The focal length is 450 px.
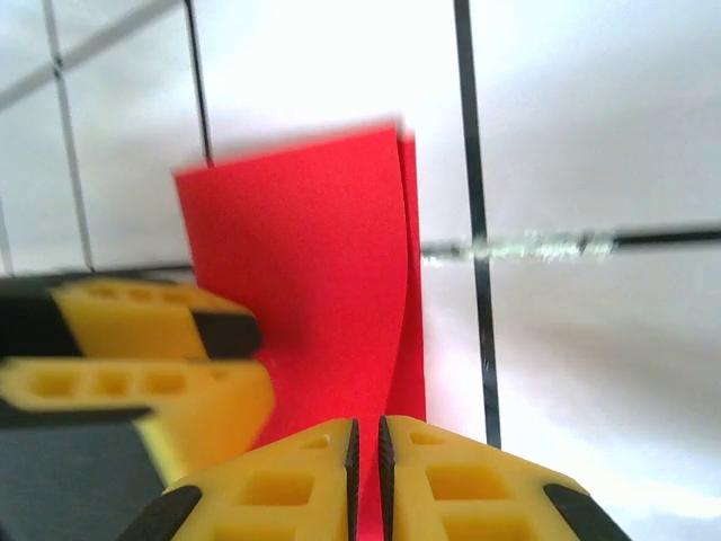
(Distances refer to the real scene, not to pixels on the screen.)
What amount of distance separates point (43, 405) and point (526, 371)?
111 millimetres

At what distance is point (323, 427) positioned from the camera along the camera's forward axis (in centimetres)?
8.3

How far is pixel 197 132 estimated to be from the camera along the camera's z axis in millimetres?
166

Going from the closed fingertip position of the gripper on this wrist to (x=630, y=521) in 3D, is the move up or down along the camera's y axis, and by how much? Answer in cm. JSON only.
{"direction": "down", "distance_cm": 2.4}

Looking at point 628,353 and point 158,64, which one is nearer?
point 628,353

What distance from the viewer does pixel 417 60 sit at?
0.117 m

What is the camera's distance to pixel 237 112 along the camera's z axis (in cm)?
15.4

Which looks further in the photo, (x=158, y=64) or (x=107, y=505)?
(x=158, y=64)

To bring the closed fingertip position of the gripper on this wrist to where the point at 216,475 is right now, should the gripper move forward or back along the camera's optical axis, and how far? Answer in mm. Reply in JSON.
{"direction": "back", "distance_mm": 26}

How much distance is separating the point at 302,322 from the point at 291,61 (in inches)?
3.30

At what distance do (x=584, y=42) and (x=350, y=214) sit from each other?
72mm

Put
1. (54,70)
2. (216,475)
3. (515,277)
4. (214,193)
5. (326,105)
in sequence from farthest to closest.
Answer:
(54,70)
(214,193)
(326,105)
(515,277)
(216,475)

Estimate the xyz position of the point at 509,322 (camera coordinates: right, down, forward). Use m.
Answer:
(0.038, 0.012, 0.113)

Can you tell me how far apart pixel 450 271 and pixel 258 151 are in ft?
0.255

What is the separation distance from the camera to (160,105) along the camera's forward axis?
0.175 m

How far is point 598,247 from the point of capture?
10.0cm

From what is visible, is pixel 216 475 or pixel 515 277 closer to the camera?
pixel 216 475

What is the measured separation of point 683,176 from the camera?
90 mm

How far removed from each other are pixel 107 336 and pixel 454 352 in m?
0.108

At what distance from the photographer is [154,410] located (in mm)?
99

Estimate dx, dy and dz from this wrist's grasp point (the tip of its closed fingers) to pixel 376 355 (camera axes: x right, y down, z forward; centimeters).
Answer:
(0.3, -1.0, 4.3)

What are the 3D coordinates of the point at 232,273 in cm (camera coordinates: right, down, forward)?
(-4.7, -0.1, 16.4)

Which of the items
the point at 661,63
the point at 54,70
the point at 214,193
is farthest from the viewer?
the point at 54,70

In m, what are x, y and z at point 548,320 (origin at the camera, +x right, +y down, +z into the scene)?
(0.046, 0.011, 0.108)

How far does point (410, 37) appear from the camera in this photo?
0.117m

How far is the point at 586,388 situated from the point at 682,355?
2.1 cm

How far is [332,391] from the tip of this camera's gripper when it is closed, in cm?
5.6
